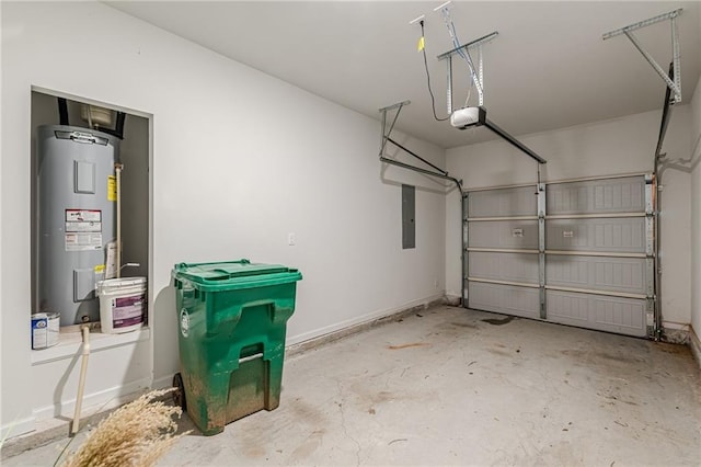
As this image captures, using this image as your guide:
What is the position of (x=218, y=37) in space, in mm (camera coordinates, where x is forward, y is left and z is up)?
(2547, 1034, 1532)

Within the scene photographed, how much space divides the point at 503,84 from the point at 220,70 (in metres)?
2.74

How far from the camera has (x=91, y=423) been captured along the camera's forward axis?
2074mm

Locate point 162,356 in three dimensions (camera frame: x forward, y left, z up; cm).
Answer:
(246, 142, -93)

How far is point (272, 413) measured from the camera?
89.9 inches

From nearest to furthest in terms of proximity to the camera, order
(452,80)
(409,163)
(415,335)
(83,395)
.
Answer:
(83,395) < (452,80) < (415,335) < (409,163)

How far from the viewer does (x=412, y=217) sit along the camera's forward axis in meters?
5.06

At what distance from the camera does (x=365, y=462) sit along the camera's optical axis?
1.80 meters

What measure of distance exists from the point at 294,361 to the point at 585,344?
3.29 m

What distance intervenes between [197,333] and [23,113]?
1.63 m

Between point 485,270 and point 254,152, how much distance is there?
4.13 m

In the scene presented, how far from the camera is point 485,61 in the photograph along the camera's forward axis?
2902 millimetres

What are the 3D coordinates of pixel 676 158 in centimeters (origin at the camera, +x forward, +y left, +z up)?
(385, -386, 89)

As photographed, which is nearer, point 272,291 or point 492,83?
point 272,291

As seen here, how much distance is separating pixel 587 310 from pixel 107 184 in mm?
5622

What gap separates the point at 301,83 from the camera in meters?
3.34

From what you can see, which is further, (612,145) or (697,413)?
(612,145)

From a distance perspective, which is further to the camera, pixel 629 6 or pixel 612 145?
pixel 612 145

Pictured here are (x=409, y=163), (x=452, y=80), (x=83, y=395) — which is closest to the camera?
(x=83, y=395)

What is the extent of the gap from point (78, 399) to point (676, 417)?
391 cm

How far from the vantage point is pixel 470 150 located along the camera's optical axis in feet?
18.2

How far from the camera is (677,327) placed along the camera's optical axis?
383 cm

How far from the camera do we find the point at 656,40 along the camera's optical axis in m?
2.53
